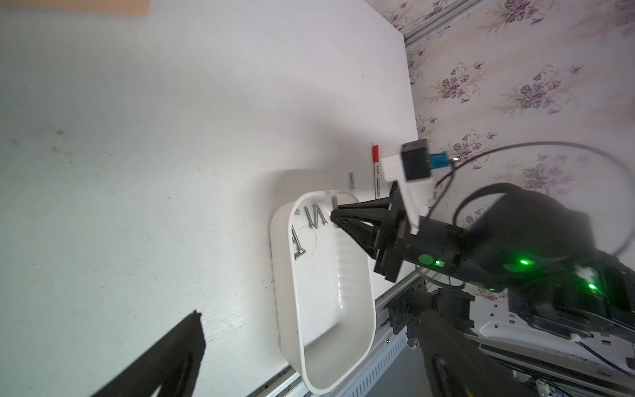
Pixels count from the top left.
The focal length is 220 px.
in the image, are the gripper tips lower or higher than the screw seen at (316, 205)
lower
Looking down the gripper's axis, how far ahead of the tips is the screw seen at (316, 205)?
276 millimetres
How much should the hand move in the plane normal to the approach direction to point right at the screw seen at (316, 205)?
4 millimetres right, then 102 millimetres down
